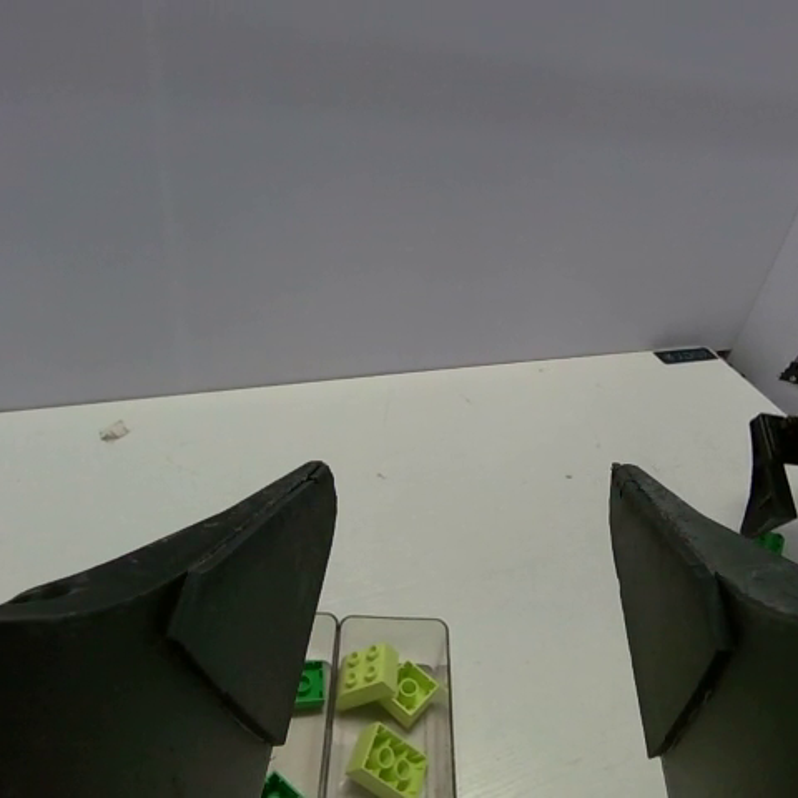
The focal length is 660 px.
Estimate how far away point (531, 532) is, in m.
0.646
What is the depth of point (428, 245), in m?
0.720
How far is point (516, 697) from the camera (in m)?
0.505
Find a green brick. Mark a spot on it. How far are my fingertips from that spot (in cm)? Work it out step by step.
Where the fingertips would meet: pixel (469, 479), depth ≈ 14.9 cm
Green brick: pixel (366, 672), depth ≈ 45.4 cm
Ahead = object depth − fingertip depth = 45.4 − 14.9 = 30.5 cm
Right of the fingertips ≈ -8.3 cm
Down from the fingertips ≈ 17.0 cm
Total distance = √(ahead² + right² + down²) = √(30.5² + (-8.3)² + 17.0²) = 35.9 cm
